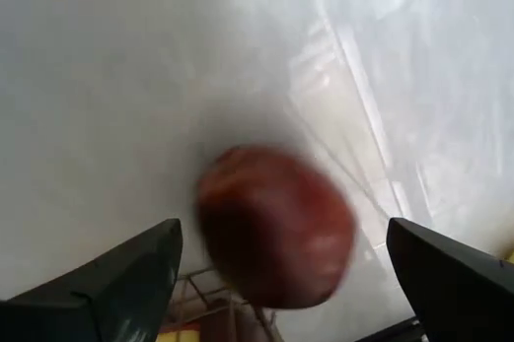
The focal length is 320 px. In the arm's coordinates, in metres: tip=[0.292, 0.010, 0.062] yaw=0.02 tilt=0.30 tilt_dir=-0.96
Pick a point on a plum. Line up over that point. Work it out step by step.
Plum: pixel (275, 241)
Where the gripper would land: (271, 192)
Error right in the picture ≈ 0.001 m
Error up in the picture ≈ -0.017 m
Picture right, in the arm's axes = (cos(yaw), sin(yaw)) = (cos(0.02), sin(0.02)) = (1.000, 0.020)
Picture up, in the arm's axes = (-sin(yaw), cos(yaw)) = (-0.020, 1.000)
Move = error right * picture right + error up * picture up = 0.001 * (1.000, 0.020) + (-0.017) * (-0.020, 1.000) = (0.001, -0.017) m
New position = tip + move = (0.292, 0.010) + (0.001, -0.017) = (0.293, -0.007) m
Length of the move = sqrt(0.001^2 + (-0.017)^2) = 0.017 m
Lined up to begin with (within 0.02 m)? 0.017 < 0.02, so yes
